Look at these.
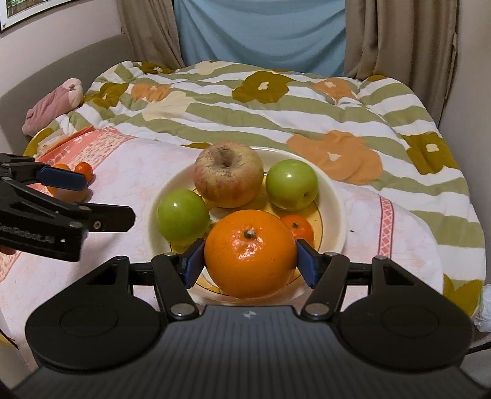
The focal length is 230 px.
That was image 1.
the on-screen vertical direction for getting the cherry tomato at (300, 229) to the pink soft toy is up
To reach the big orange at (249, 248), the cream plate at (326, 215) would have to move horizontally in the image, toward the left.
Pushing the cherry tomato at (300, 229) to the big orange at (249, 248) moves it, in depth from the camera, closer
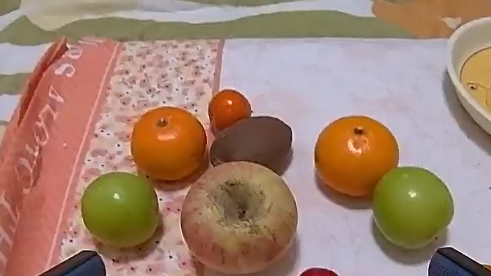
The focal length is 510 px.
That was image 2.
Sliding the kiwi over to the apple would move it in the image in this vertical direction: down.
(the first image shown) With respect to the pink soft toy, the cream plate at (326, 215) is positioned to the right in the frame.
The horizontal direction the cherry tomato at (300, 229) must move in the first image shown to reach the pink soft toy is left.
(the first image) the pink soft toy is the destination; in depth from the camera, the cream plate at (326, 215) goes farther
